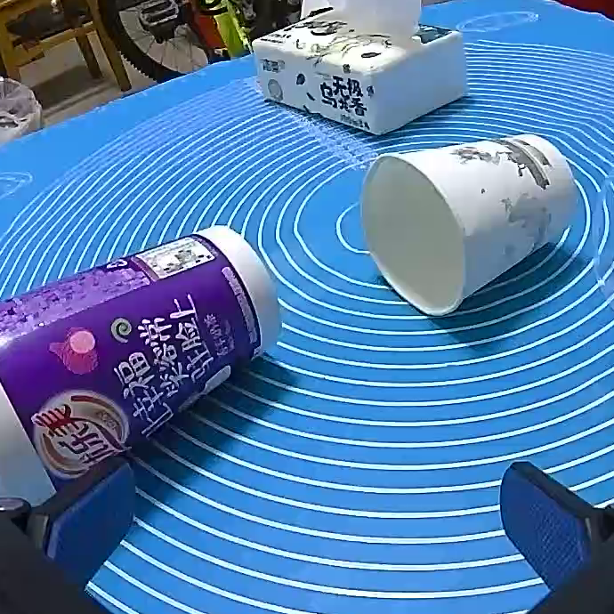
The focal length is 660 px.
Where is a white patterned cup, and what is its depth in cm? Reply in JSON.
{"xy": [464, 219], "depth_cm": 24.0}
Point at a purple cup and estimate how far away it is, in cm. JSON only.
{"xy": [108, 352], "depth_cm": 20.9}
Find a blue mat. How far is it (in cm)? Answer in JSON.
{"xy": [366, 486], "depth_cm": 21.9}
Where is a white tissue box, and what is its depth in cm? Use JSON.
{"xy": [366, 72], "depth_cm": 38.9}
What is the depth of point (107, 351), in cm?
20.8
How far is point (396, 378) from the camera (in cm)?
25.5
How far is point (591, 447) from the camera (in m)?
0.213
